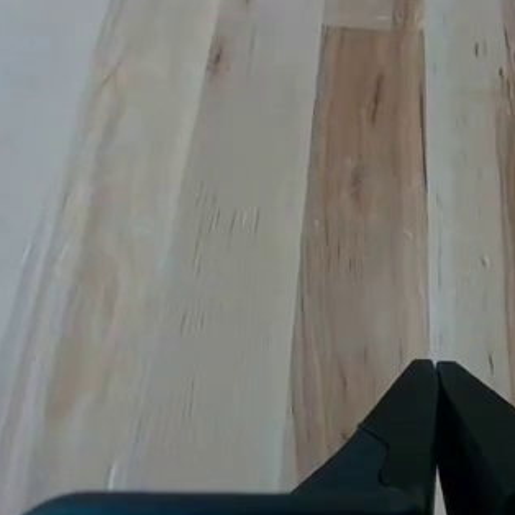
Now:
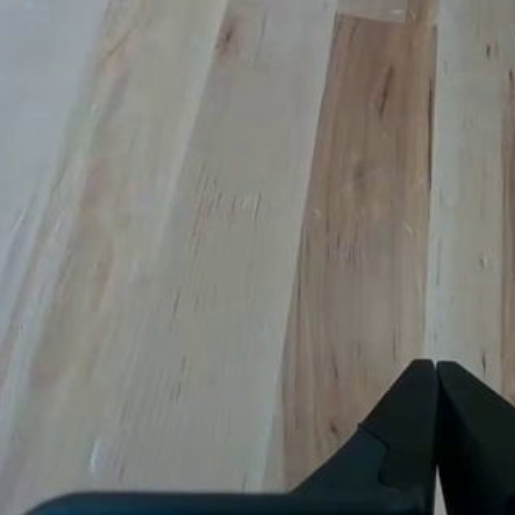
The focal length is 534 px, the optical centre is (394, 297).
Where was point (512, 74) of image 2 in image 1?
[502, 71]
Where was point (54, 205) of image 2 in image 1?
[59, 235]
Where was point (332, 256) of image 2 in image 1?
[333, 266]
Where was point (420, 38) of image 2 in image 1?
[408, 42]
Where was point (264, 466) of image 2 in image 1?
[279, 473]
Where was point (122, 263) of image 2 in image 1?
[128, 287]
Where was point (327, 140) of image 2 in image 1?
[321, 151]
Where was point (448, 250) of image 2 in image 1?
[448, 251]
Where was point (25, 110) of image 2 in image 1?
[26, 145]
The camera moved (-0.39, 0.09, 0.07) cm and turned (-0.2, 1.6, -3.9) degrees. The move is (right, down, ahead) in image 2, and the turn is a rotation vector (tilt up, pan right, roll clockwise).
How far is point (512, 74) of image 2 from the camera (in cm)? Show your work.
Match in image 1: (502, 71)
Lens distortion: small
Corrected for the turn = (502, 71) rotated by (0.2, -1.6, 3.9) degrees = (502, 77)
Parallax in x = 502 - 512 = -10 px
Pixels from centre = 502 - 394 = 108 px
Depth = (focal length * move right - pixels from centre * move ahead) / parallax = (534 * (-0.39) - 108 * 0.07) / (-10) = (-208.26 - 7.56) / (-10) = -215.82 / (-10) = 21.6 cm
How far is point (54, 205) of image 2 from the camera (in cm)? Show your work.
Match in image 1: (59, 235)
Lens distortion: small
Corrected for the turn = (59, 235) rotated by (0.2, -1.6, 3.9) degrees = (43, 208)
Parallax in x = 43 - 54 = -11 px
Pixels from centre = 43 - 394 = -351 px
Depth = (focal length * move right - pixels from centre * move ahead) / parallax = (534 * (-0.39) - (-351) * 0.07) / (-11) = (-208.26 - (-24.57)) / (-11) = -183.69 / (-11) = 16.7 cm
